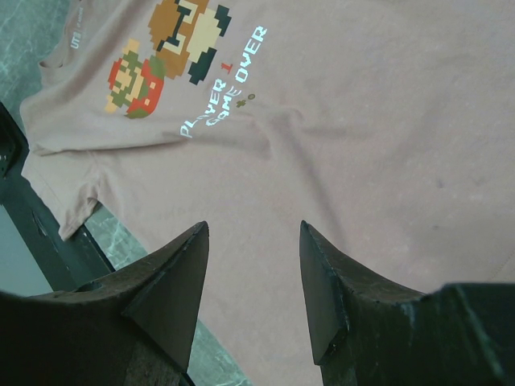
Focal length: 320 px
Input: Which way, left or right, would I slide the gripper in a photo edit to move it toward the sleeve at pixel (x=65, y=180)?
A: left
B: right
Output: A
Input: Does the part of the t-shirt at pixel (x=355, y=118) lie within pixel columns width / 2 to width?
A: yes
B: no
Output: A
